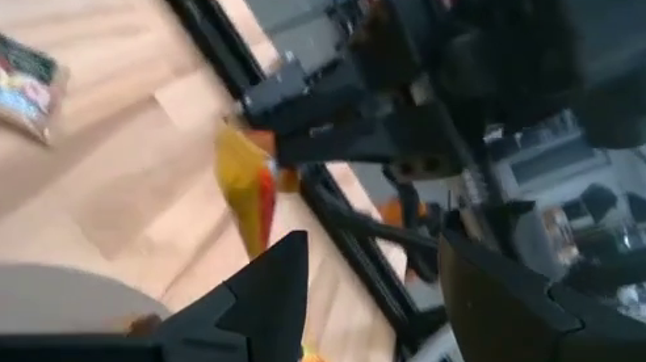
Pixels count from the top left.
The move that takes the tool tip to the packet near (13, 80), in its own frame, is 23.8 cm to the left, 1.9 cm up and 20.4 cm forward.
